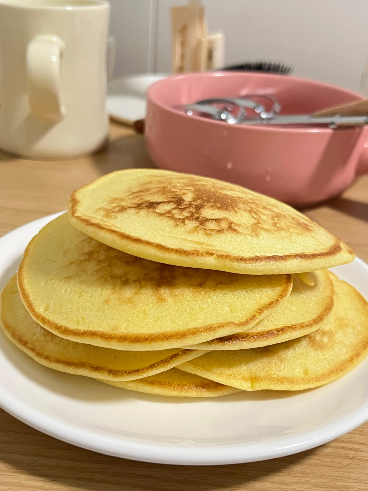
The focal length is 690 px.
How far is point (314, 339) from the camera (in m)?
0.319
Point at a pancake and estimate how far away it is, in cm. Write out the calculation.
Position in the image: (202, 224)
Edges: (71, 198), (353, 255)
Span in the image = √((353 − 71)² + (255 − 198)²) = 288 px
Physical span ≈ 13.2 cm
Distance = focal length × physical span / span in the image = 690 × 13.2 / 288 = 31.6 cm
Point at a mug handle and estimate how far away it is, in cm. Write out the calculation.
Position in the image: (44, 76)
Edges: (43, 35), (48, 119)
Span in the image = √((48 − 43)² + (119 − 35)²) = 84 px
Physical span ≈ 5.2 cm
Distance = focal length × physical span / span in the image = 690 × 5.2 / 84 = 42.7 cm
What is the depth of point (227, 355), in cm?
30.9
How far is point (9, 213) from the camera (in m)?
0.412
